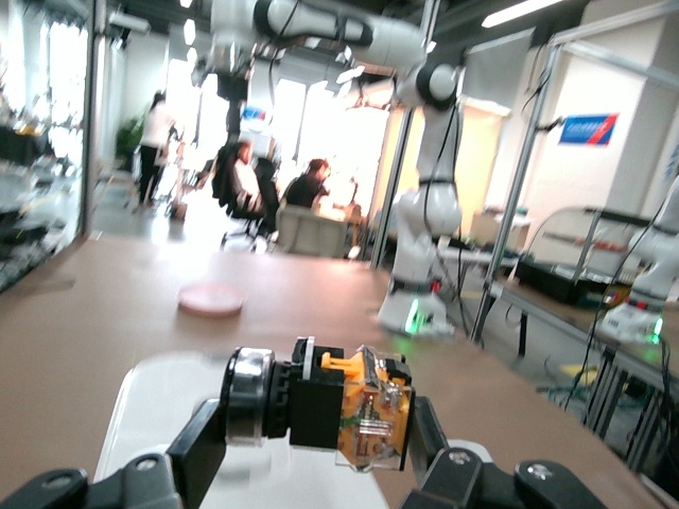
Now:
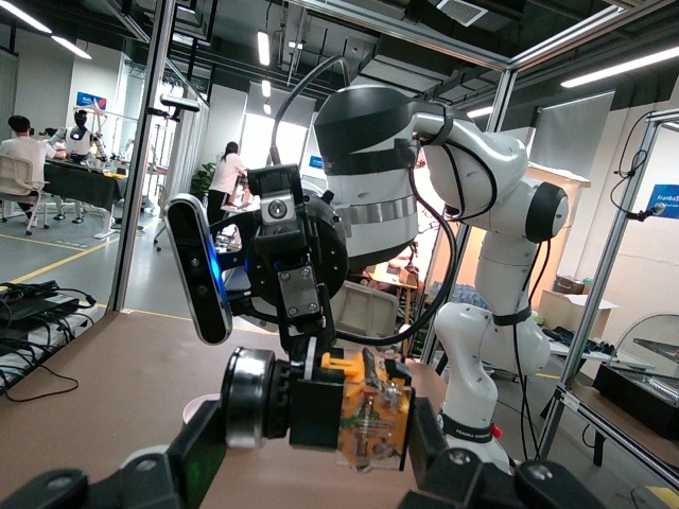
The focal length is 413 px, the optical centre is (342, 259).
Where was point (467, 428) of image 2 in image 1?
[412, 284]
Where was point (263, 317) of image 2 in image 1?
moved
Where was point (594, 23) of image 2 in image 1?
out of view
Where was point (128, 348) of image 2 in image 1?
[107, 262]
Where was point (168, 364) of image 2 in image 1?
[148, 271]
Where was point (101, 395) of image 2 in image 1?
[97, 290]
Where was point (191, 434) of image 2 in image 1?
on the gripper
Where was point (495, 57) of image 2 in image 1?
out of view
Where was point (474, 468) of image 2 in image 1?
on the gripper
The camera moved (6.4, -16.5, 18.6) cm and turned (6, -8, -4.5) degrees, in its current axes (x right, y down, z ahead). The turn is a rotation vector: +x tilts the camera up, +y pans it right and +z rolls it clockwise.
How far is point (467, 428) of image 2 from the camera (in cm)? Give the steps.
Match in image 1: (412, 284)
Lens distortion: small
With the camera's turn undone = (412, 284) rotated by (-6, 8, 4.5) degrees = (470, 338)
Shift in y = 338 - 428 = -90 px
Pixels from centre = 338 - 259 = 79 px
Depth = (focal length × move down - pixels from centre × move ahead) / shift = (413 × (-16.5) - 79 × 18.6) / (-90) = (-6814.5 - 1469.4) / (-90) = -8283.9 / (-90) = 92.0 cm
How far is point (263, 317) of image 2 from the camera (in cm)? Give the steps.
Match in image 1: it moved, so can't triangulate
Depth by eye ≈ 29.6 cm
